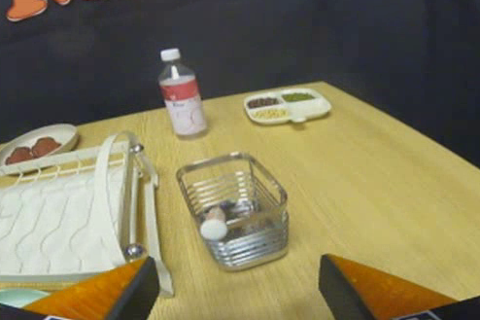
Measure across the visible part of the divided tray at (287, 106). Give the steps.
Actual span ~ 16.4 cm
Edges: (245, 110), (329, 103)
Span in pixels = sqrt((329 - 245)**2 + (110 - 103)**2) = 84 px
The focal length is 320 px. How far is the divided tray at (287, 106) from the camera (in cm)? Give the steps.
Distance = focal length * actual span / span in pixels = 320 * 16.4 / 84 = 62.5 cm
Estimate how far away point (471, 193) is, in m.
0.315
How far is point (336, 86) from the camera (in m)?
0.793
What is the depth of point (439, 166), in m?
0.376
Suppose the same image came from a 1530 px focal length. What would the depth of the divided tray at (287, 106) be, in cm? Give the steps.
Distance = focal length * actual span / span in pixels = 1530 * 16.4 / 84 = 298.7 cm
